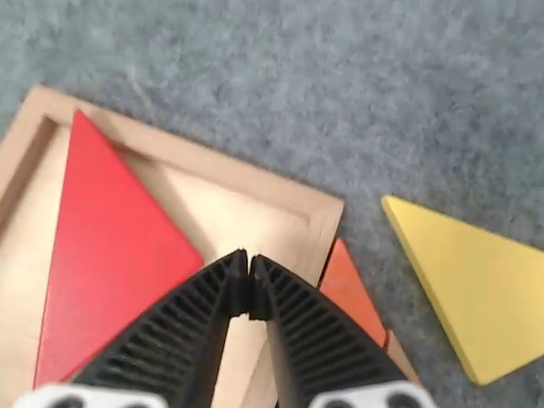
What depth would a depth sensor at the camera report for point (103, 296) in mm? Tell me briefly.
=> 137 mm.
Along the viewing direction, how far away is point (275, 134) in mm? Tell me briefly.
=> Somewhere near 159 mm.
How far into the scene is point (94, 150), counting from the camera in mm? Tell me briefly.
=> 146 mm from the camera.
In this picture, how far from the camera is point (410, 68) in mm? Tell me briefly.
=> Depth: 163 mm.
which is deeper point (206, 38) or point (508, 251)
Tell me briefly.
=> Farther: point (206, 38)
